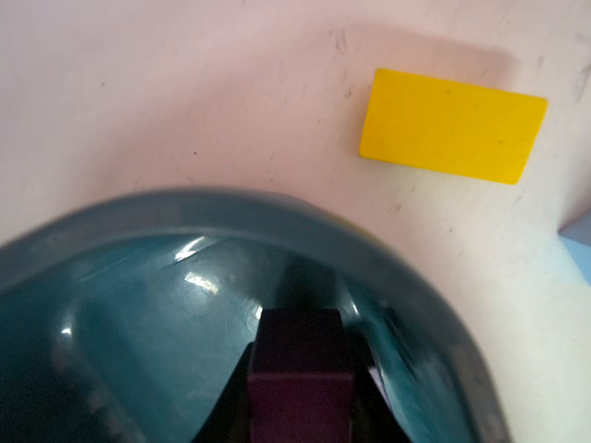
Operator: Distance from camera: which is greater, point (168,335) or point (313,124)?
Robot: point (168,335)
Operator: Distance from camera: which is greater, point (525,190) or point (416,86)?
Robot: point (525,190)
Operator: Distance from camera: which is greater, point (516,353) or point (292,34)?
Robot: point (516,353)
